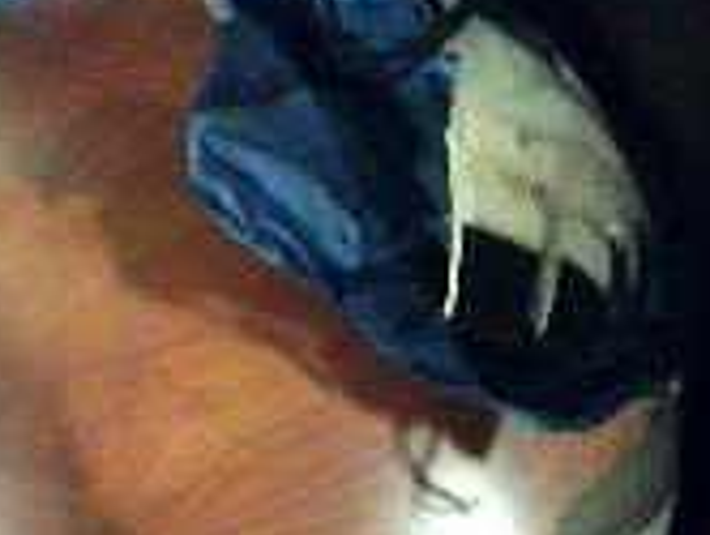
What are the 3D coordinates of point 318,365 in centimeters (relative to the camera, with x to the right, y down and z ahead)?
(-1.4, 4.1, 14.5)

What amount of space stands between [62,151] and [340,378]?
0.201 meters

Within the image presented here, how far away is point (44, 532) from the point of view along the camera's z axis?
0.089m

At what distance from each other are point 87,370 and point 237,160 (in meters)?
0.131

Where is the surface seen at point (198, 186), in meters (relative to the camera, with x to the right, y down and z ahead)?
(-0.066, -0.042, 0.149)

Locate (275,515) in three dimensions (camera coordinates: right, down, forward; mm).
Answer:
(-23, 113, 128)

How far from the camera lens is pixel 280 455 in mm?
134

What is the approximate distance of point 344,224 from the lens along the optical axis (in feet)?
0.464

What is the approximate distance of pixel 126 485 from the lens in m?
0.113

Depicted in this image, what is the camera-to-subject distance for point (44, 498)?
9.6 centimetres

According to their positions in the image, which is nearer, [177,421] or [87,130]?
[177,421]

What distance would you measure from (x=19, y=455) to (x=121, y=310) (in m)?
0.133

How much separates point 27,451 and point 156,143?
21.0 centimetres

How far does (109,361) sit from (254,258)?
0.091 meters

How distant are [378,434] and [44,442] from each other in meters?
0.191

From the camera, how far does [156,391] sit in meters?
0.128

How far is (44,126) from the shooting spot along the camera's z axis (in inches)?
6.00

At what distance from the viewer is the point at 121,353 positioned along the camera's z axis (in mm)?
129

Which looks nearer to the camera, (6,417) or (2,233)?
(6,417)

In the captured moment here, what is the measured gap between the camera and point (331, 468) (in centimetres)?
13.7
